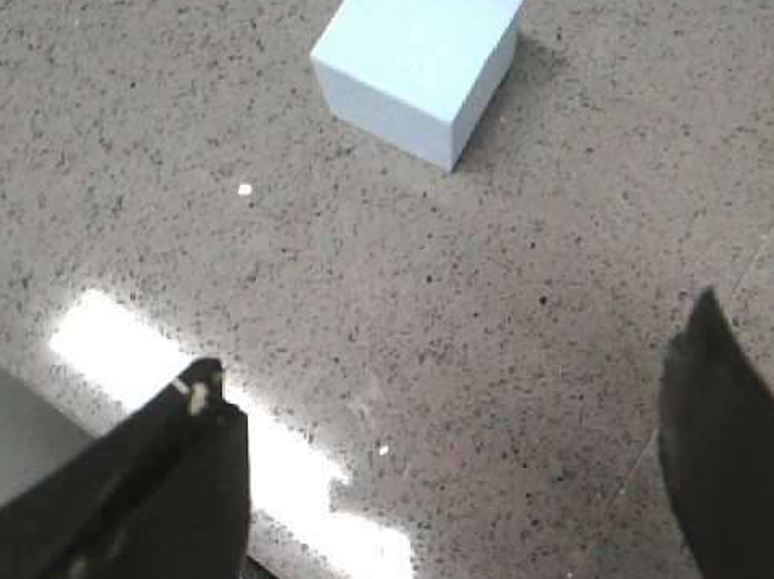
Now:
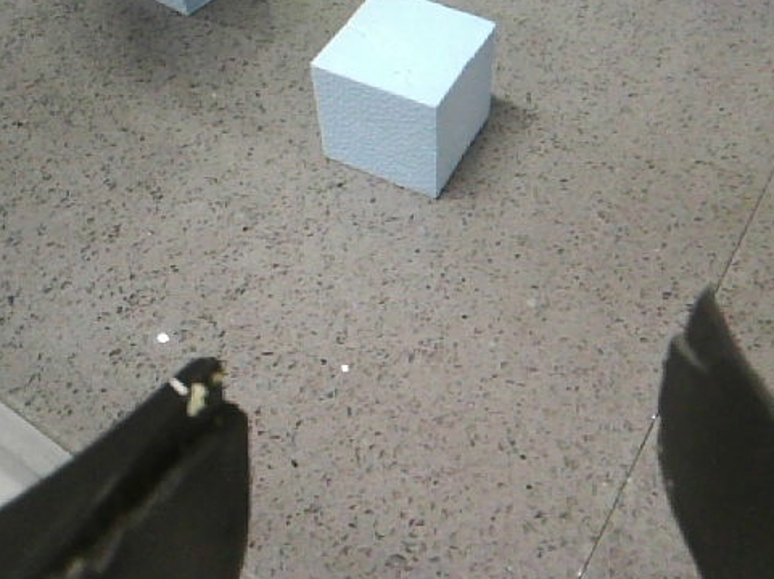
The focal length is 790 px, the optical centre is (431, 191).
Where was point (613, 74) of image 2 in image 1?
[660, 2]
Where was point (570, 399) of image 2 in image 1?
[574, 408]
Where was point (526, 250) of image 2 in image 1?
[543, 238]
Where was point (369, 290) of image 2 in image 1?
[380, 281]
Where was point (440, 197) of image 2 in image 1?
[455, 169]
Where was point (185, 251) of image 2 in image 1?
[192, 231]
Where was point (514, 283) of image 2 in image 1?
[527, 278]
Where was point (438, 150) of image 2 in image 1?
[453, 143]
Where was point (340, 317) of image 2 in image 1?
[351, 312]
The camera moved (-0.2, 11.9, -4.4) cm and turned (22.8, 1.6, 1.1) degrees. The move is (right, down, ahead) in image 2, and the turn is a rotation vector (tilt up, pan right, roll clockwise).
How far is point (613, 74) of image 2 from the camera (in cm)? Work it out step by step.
Same point in image 1: (660, 2)
Lens distortion: small
Corrected for the turn = (660, 2) rotated by (-22.8, -1.6, -1.1) degrees = (632, 317)
Disparity in y = 317 − 74 = 243 px
Pixels from centre = 317 − 191 = 126 px
Depth = (focal length × move down − pixels from centre × move ahead) ÷ disparity = (790 × 11.9 − 126 × (-4.4)) ÷ 243 = (9401 − (-554.4)) ÷ 243 = 9955.4 ÷ 243 = 41.0 cm
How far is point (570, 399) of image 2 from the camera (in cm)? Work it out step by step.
Same point in image 1: (574, 408)
Lens distortion: small
Corrected for the turn = (574, 408) rotated by (-22.8, -1.6, -1.1) degrees = (589, 806)
Disparity in y = 806 − 399 = 407 px
Pixels from centre = 806 − 191 = 615 px
Depth = (focal length × move down − pixels from centre × move ahead) ÷ disparity = (790 × 11.9 − 615 × (-4.4)) ÷ 407 = (9401 − (-2706)) ÷ 407 = 12107 ÷ 407 = 29.7 cm
